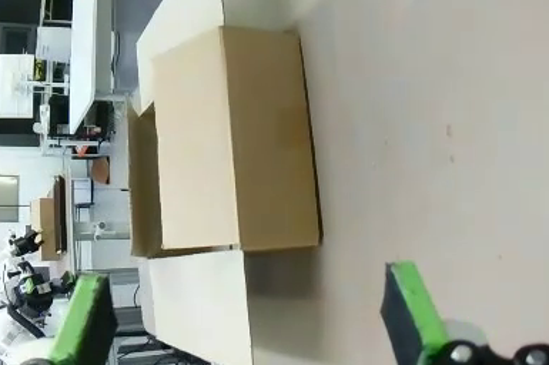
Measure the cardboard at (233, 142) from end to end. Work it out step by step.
Physical size ~ 23.5 cm
Edges: (225, 27), (242, 247)
Apparent size = sqrt((242 - 225)**2 + (247 - 27)**2) = 221 px
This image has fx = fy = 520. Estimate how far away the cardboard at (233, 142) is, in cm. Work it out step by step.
Depth = focal length * physical size / apparent size = 520 * 23.5 / 221 = 55.3 cm
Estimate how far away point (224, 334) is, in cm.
54.5
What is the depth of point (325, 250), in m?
0.54
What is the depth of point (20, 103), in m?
4.99
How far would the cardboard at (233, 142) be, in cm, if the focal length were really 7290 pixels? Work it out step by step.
Depth = focal length * physical size / apparent size = 7290 * 23.5 / 221 = 775.2 cm
